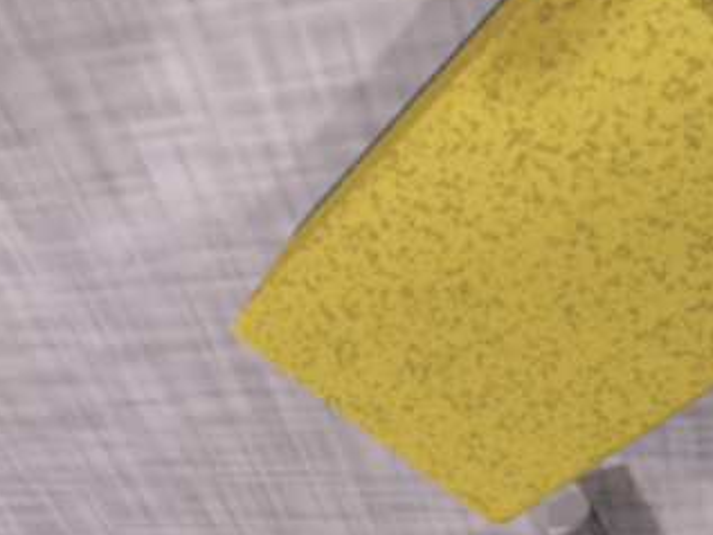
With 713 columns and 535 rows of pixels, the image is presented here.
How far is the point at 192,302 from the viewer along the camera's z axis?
7.60 inches

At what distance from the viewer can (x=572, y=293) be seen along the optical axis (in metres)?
0.127

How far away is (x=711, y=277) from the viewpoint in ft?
0.391

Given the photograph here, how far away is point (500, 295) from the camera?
131 mm

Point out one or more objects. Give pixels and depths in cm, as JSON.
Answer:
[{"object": "sponge", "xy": [597, 207], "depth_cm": 11.9}]
